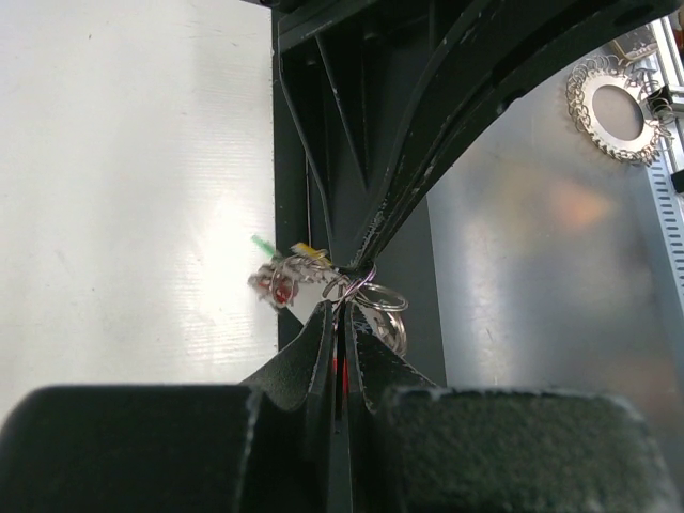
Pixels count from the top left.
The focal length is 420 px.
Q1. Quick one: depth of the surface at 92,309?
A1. About 13.9 inches

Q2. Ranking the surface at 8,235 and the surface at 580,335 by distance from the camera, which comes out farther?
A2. The surface at 580,335

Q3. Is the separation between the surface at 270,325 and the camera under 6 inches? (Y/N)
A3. N

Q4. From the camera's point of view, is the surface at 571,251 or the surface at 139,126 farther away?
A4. The surface at 571,251

